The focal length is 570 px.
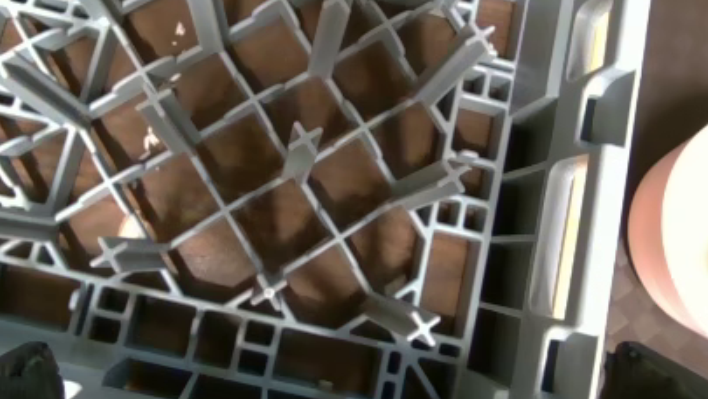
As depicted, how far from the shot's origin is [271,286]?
0.261m

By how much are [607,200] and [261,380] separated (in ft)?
0.532

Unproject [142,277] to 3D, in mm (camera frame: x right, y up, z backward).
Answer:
(-98, -36, -259)

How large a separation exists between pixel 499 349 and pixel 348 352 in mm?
68

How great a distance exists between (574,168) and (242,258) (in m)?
0.152

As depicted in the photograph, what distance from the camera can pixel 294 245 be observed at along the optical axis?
27.4 centimetres

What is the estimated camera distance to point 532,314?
228 millimetres

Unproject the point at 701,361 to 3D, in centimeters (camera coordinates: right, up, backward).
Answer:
(17.8, -8.3, -30.2)

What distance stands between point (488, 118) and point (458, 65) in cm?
7.4

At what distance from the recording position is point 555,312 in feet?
0.709

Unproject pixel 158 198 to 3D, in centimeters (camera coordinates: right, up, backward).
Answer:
(-9.4, 0.0, -26.9)

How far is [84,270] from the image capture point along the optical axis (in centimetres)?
26.1

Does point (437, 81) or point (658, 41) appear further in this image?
point (658, 41)

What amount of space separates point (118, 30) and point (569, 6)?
0.210m

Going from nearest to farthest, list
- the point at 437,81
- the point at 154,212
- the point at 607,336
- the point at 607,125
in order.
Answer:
1. the point at 607,125
2. the point at 437,81
3. the point at 154,212
4. the point at 607,336

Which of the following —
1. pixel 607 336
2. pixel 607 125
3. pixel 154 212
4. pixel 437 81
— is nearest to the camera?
pixel 607 125

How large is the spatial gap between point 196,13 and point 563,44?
160 mm

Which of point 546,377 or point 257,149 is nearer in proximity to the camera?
point 546,377

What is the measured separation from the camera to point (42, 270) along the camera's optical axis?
248mm

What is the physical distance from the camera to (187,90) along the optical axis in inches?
10.84

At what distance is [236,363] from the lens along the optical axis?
0.254 metres

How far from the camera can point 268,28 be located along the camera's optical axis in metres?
0.284

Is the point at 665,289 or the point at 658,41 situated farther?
the point at 658,41
